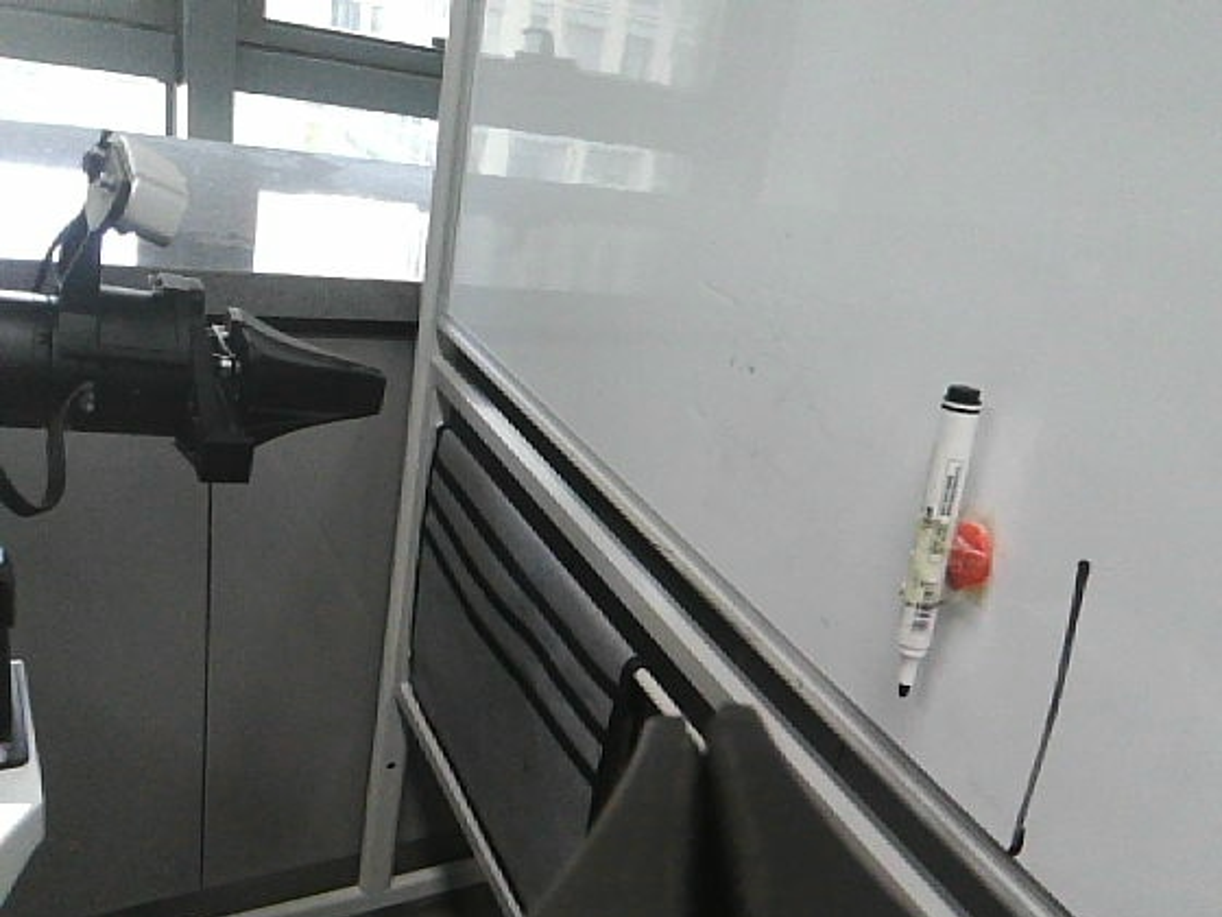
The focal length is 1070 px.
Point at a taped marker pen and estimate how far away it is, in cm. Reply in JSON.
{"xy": [924, 588], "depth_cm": 45.6}
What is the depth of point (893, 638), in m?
0.488
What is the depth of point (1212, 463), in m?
0.354
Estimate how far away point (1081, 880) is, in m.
0.409
